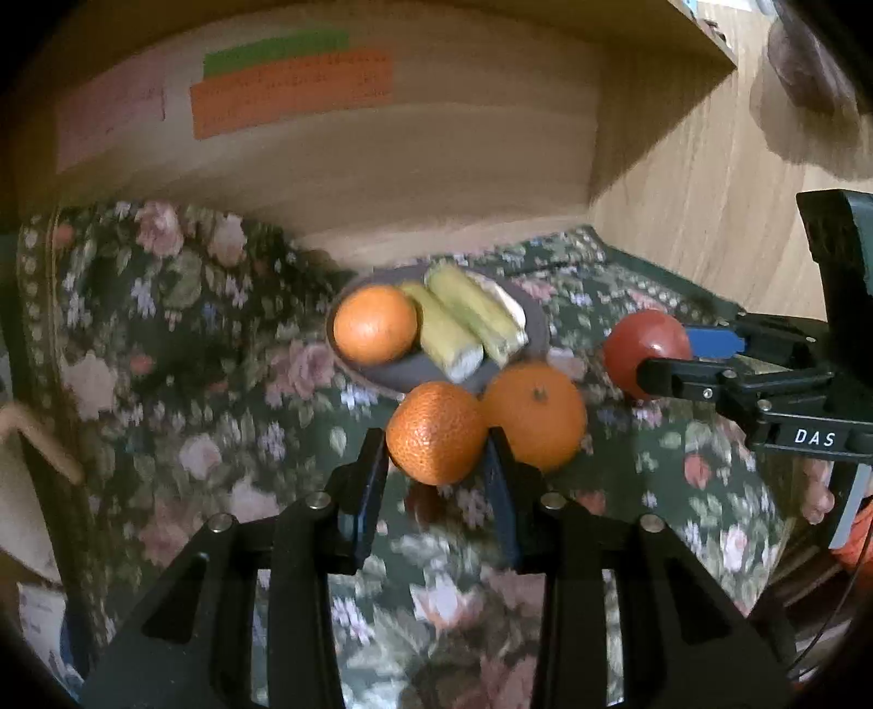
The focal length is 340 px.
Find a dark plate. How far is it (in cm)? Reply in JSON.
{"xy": [395, 377], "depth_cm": 24.8}
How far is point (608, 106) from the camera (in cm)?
33.9
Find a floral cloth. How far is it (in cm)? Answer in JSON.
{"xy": [183, 367], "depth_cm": 22.0}
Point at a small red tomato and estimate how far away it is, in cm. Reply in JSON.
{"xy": [641, 336], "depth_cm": 14.1}
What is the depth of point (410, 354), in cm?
26.9
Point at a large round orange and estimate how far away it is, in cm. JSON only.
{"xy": [435, 434], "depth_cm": 10.0}
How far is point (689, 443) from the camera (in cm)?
19.0
